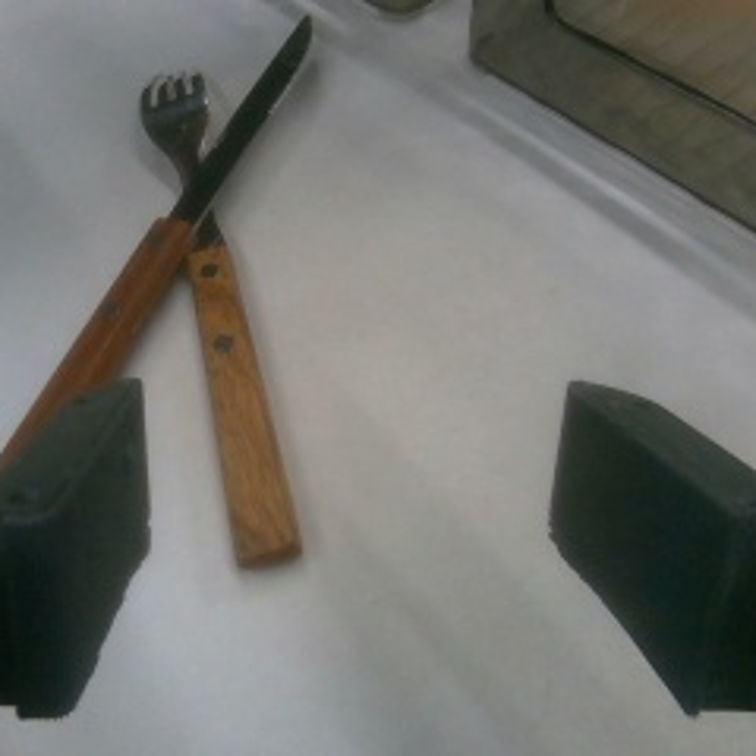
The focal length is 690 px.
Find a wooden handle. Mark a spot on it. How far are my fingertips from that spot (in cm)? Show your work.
Where the fingertips would meet: at (343, 418), depth ≈ 11.2 cm
Wooden handle: at (263, 527), depth ≈ 16.3 cm
Forward = object depth - fingertip depth = 16.3 - 11.2 = 5.1 cm
Right of the fingertips ≈ -1.5 cm
Down from the fingertips ≈ 2.9 cm
Straight-line distance = √(forward² + right² + down²) = √(5.1² + (-1.5)² + 2.9²) = 6.1 cm
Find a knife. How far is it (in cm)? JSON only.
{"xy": [105, 338], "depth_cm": 19.2}
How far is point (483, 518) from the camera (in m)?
0.168
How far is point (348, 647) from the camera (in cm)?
15.7
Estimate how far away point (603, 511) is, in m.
0.089
